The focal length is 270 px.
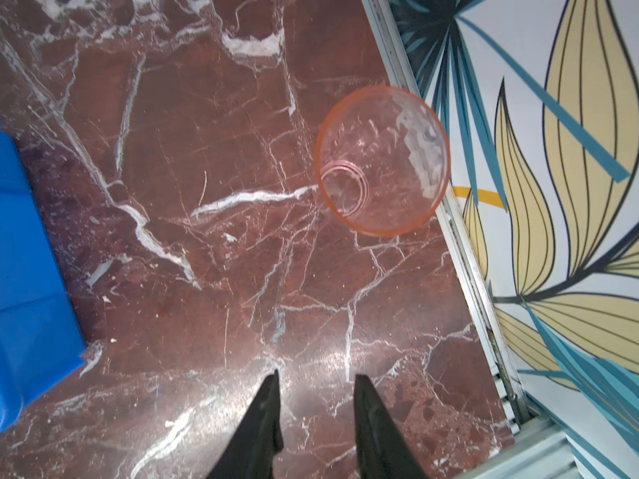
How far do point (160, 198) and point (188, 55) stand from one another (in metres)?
0.142

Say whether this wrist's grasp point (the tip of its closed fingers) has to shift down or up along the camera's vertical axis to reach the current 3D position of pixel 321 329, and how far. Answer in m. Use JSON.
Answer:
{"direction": "down", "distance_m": 0.045}

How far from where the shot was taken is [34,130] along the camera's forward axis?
261 mm

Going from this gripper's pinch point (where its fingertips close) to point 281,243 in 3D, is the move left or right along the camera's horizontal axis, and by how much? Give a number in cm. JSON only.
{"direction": "left", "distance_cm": 3.9}

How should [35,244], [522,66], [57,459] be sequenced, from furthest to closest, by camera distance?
[57,459]
[35,244]
[522,66]

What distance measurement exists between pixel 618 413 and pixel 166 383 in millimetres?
442

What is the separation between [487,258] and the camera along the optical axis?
352 mm

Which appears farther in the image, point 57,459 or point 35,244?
point 57,459

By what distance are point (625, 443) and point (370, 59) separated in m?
0.437

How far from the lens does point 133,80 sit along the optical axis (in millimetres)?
271

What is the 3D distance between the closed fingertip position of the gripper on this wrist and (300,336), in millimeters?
213

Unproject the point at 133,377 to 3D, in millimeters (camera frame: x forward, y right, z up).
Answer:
(281, -194, -135)

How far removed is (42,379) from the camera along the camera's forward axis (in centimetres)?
21.1

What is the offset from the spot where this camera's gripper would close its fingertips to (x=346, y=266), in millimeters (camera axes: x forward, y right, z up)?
(209, 32, 21)

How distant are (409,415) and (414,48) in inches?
16.32

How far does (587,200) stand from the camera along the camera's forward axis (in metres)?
0.211

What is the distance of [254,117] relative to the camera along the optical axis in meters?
0.287

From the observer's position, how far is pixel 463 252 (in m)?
0.362

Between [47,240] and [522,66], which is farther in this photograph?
[47,240]

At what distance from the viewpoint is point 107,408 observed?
0.917ft

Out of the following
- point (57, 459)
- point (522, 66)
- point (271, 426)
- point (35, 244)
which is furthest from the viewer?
point (57, 459)

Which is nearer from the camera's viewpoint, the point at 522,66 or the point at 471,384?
the point at 522,66

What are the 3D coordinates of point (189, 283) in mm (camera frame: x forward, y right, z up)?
(285, -138, -43)

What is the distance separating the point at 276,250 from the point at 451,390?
0.845 feet

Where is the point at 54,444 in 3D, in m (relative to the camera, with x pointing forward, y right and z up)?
(0.275, -0.271, -0.197)

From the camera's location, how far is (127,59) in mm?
269

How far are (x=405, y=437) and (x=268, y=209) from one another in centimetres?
29.2
